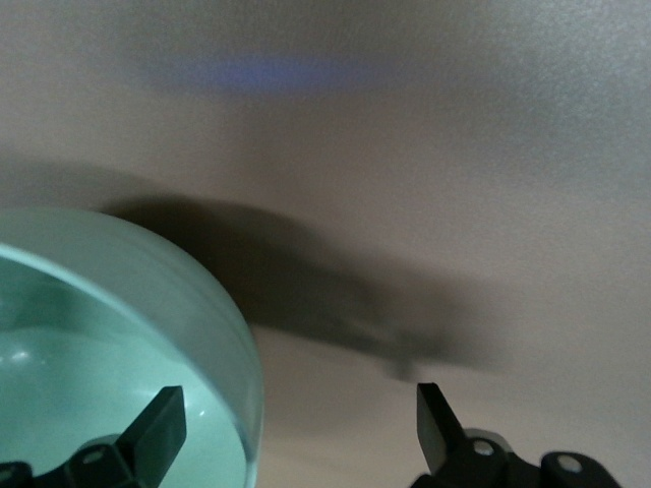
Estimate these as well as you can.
Q: Vertical offset of the green bowl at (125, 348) w.r.t. gripper axis, gripper frame. In inches, please. Number only. Use signs: + is up.
A: 0.4
Q: How far ahead along the tool axis is the green bowl from the TCP (inches)? Number only.
A: 0.8
Q: How far apart sideways are the gripper tips and the green bowl, and in what direction (inches)? Number only. Count right as positive.
A: -3.3
